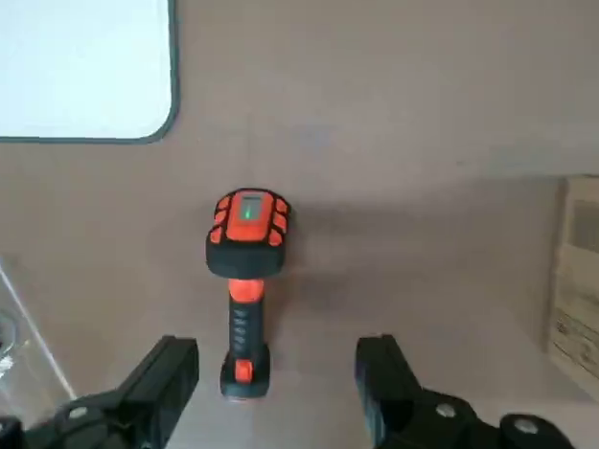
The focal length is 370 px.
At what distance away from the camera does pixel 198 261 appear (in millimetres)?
401

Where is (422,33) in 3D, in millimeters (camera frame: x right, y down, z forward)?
(118, -185, 354)

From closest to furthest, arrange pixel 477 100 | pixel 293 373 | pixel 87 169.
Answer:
pixel 477 100
pixel 87 169
pixel 293 373

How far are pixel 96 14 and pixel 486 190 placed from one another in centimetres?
42.5

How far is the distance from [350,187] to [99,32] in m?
0.29

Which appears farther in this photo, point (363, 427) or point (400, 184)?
point (363, 427)

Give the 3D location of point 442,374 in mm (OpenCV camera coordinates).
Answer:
(161, 169, 412)

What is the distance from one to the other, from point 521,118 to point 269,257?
0.28 m

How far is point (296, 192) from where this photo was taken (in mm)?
385

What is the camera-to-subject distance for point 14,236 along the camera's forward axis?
0.40m

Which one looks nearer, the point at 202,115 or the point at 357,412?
the point at 202,115

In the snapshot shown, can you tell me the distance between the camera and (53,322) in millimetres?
420

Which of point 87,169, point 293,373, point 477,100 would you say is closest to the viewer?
point 477,100

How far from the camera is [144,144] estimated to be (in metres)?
0.38

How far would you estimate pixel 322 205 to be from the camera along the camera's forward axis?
38.6 centimetres

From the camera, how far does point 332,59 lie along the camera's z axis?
1.186 feet

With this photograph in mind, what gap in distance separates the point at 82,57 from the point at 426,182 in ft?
1.20

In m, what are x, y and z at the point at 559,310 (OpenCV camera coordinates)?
(0.264, 0.088, 0.370)

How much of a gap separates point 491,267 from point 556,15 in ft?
0.82

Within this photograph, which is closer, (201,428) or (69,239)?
(69,239)

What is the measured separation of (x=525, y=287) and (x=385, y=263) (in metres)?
0.15

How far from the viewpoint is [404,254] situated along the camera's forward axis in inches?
15.38

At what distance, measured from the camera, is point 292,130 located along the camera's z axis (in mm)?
374
